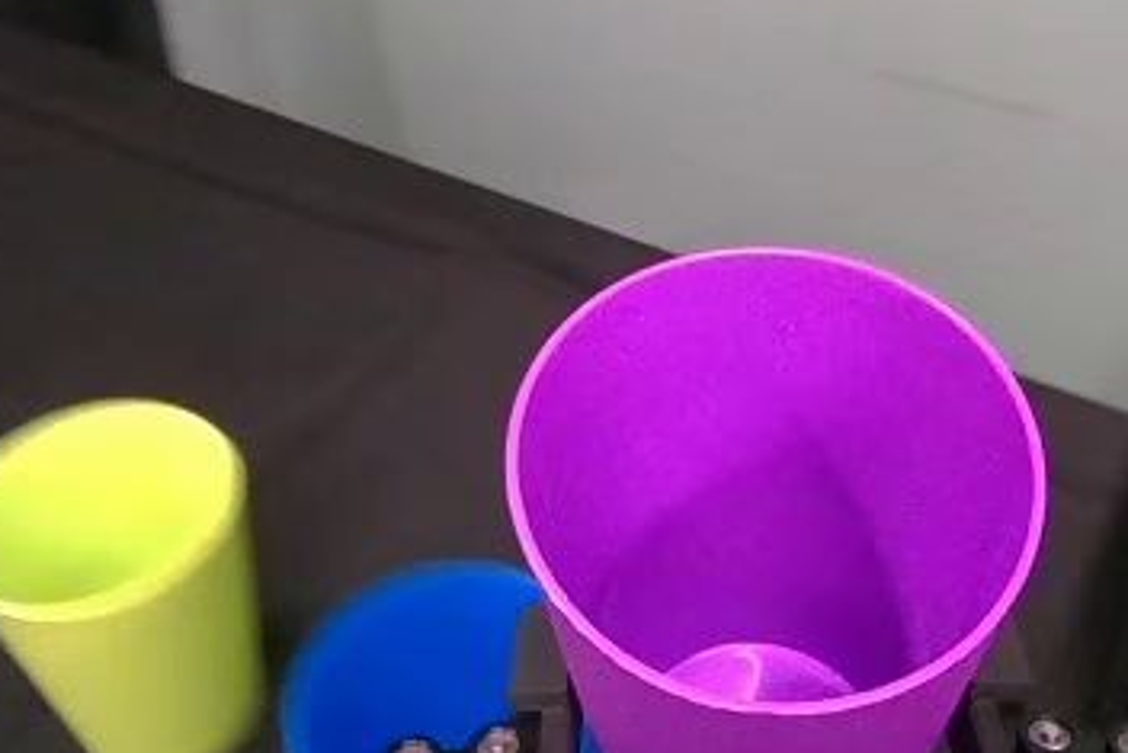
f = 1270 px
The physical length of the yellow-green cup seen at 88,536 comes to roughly 3.9 inches.
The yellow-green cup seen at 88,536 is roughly 2.4 inches across.
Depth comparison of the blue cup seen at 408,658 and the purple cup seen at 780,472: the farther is the blue cup.
